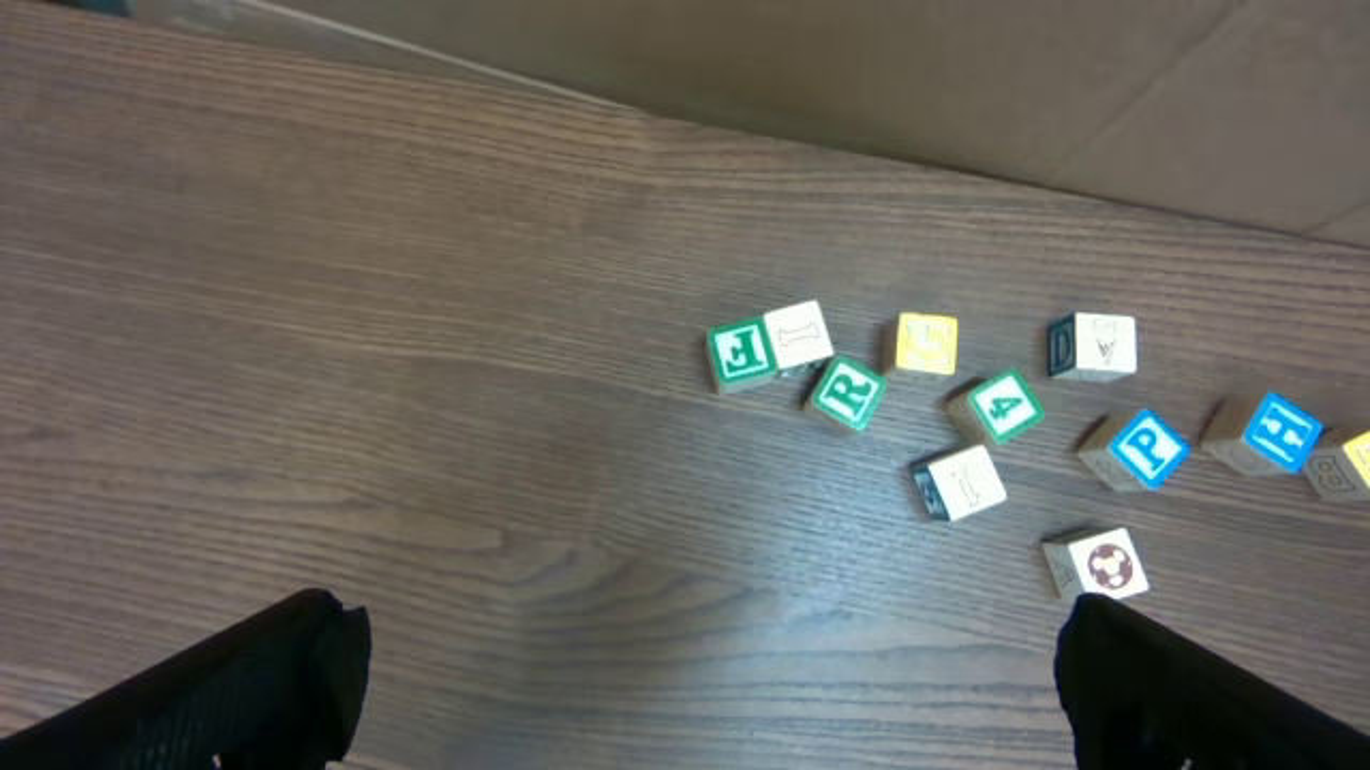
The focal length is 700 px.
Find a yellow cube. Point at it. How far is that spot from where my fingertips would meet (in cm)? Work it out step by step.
Where the fingertips would meet: pixel (679, 632), depth ≈ 9.5 cm
Yellow cube: pixel (921, 341), depth ≈ 35.6 cm
Forward = object depth − fingertip depth = 35.6 − 9.5 = 26.1 cm
Right of the fingertips ≈ 12.1 cm
Down from the fingertips ≈ -5.7 cm
Straight-line distance = √(forward² + right² + down²) = √(26.1² + 12.1² + (-5.7)²) = 29.3 cm
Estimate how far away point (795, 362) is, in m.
0.35
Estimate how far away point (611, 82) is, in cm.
41.2
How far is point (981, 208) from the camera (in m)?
0.40
